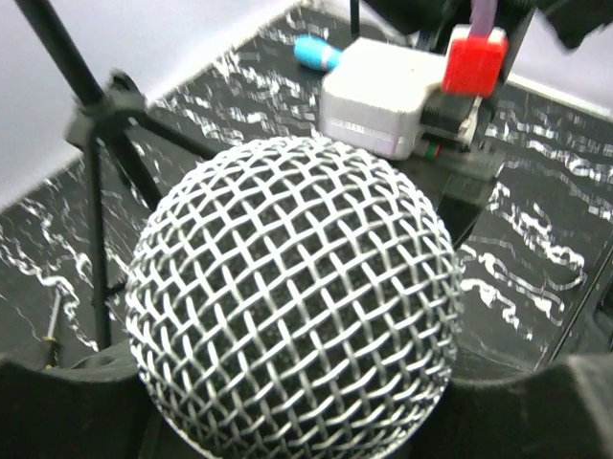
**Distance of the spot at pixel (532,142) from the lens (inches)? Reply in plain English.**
Looks like 24.4in.

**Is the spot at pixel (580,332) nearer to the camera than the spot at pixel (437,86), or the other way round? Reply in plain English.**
That would be the spot at pixel (437,86).

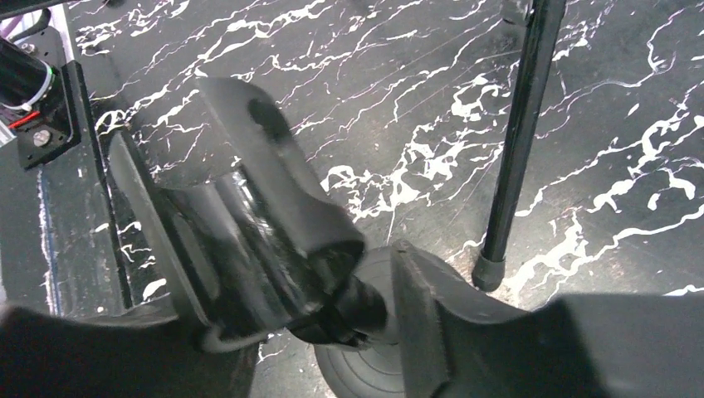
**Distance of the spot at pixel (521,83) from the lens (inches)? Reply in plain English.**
Looks like 6.4in.

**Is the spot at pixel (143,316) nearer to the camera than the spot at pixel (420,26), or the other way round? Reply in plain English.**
That would be the spot at pixel (143,316).

